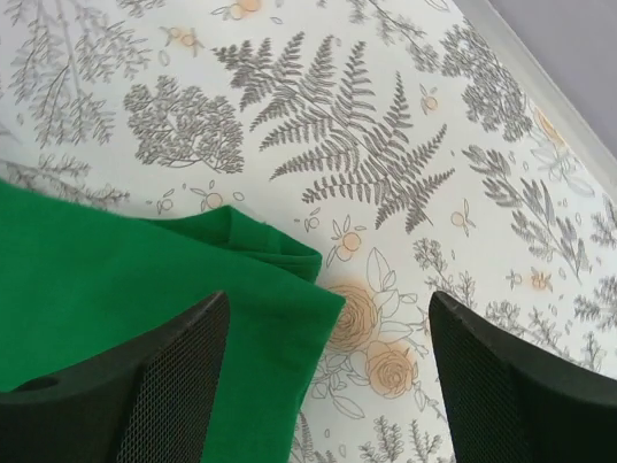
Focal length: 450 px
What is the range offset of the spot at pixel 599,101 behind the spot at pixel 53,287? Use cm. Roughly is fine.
5 centimetres
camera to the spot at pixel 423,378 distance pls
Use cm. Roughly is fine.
25 centimetres
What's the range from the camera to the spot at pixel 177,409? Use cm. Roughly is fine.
10 centimetres
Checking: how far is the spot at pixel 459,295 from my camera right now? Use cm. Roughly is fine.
26 centimetres
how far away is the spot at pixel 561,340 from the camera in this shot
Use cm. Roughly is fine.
26 centimetres
